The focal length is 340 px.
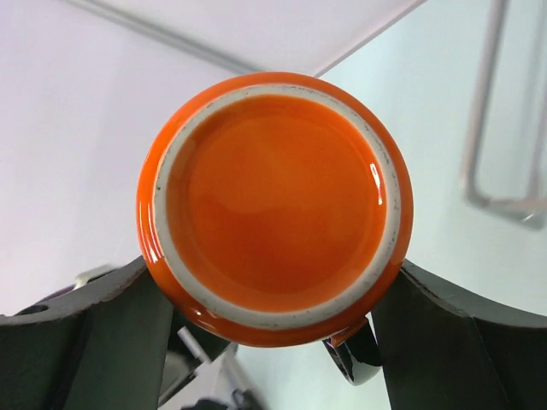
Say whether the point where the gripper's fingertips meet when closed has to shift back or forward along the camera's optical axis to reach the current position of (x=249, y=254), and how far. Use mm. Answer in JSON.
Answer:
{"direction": "back", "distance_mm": 54}

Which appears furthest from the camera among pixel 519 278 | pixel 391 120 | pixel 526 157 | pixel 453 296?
pixel 391 120

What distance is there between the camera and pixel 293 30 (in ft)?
2.204

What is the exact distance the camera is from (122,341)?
87 millimetres

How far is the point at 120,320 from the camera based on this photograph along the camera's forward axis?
86 millimetres

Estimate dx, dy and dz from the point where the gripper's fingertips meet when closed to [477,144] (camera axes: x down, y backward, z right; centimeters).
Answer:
(-6.2, -9.1, 14.6)

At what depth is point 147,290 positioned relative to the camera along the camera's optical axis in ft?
0.336

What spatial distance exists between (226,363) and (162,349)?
32.36 inches

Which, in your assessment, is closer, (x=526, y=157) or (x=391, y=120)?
(x=526, y=157)

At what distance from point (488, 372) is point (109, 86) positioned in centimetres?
88.3

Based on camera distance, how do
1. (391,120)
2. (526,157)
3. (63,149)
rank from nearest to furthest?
(526,157) → (391,120) → (63,149)

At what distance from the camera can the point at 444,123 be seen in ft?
1.315

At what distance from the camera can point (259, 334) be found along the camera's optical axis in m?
0.088

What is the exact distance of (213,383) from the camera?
2.904 ft

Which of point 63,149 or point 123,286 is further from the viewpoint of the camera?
point 63,149

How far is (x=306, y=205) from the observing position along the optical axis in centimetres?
9.9

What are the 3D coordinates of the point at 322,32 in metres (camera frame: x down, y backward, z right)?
(-0.345, -0.654, 0.089)

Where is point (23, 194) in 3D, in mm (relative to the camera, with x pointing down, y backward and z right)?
(-28, -713, -548)

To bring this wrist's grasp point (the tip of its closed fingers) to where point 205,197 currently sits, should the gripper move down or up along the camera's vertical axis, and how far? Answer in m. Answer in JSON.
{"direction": "up", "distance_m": 0.020}

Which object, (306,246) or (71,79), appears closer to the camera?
(306,246)

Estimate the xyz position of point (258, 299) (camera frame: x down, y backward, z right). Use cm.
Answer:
(2.5, -9.2, -0.5)

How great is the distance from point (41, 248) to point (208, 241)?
0.809m

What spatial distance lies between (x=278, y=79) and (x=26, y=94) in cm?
83.9

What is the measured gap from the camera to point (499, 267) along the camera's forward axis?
0.973 ft

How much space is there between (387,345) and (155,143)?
10.1cm

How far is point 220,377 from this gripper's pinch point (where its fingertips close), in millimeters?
857

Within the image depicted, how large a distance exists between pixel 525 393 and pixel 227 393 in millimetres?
865
